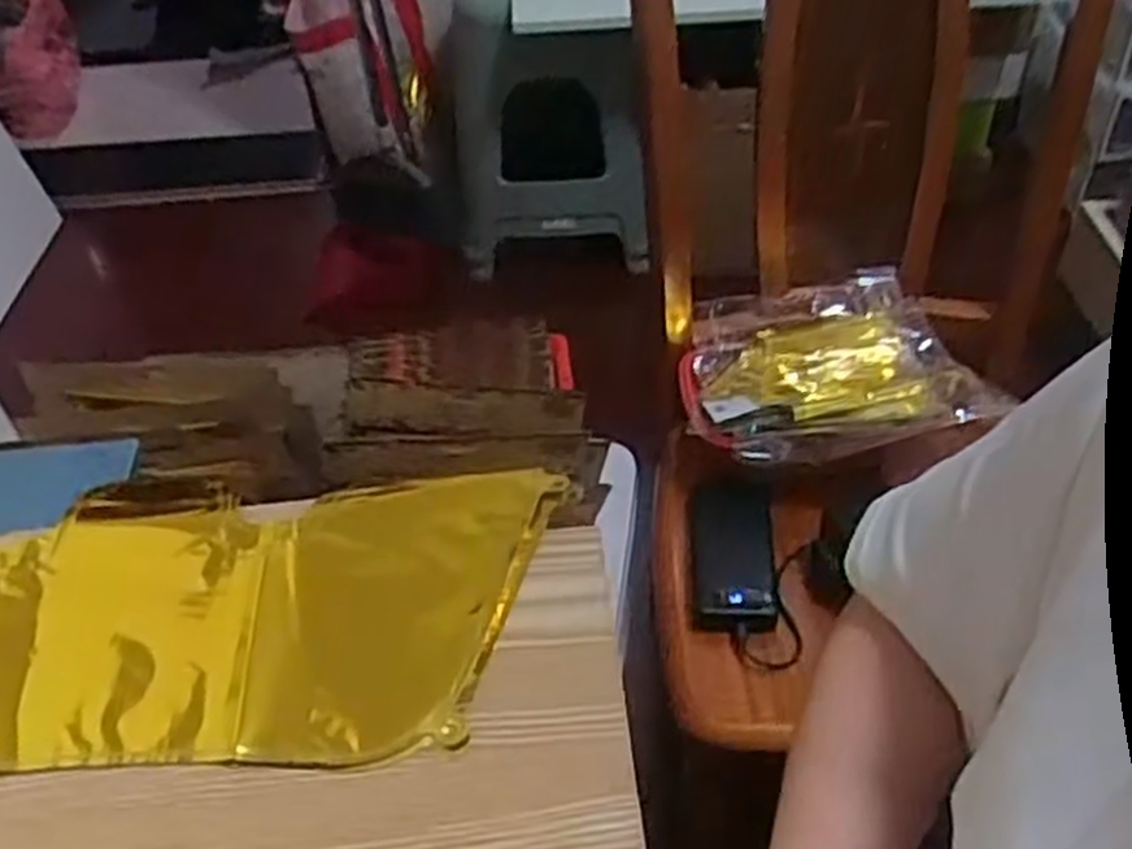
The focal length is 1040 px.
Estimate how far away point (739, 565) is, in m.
0.925
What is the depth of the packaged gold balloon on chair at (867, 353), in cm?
107.3
